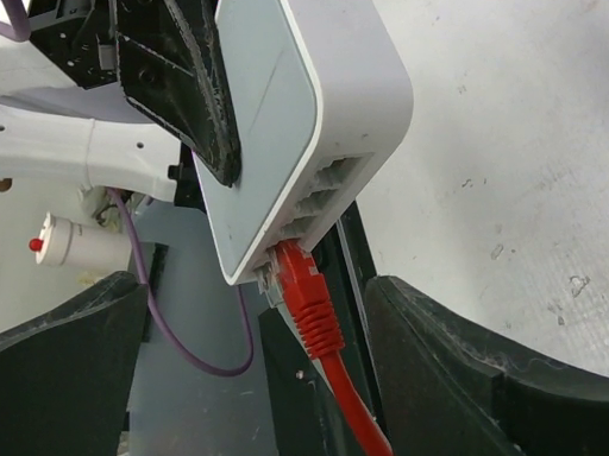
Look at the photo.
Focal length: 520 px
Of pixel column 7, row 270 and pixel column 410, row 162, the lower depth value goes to pixel column 410, row 162.
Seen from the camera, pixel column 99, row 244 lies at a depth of 88.3 centimeters.
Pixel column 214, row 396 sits 61.7 centimeters from the camera.
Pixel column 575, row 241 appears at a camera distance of 33.6 centimeters.
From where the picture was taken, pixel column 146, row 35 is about 18.7 centimeters away.
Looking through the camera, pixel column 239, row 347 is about 59.6 centimeters away.
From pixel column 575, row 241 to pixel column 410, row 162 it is 16.0 centimeters.
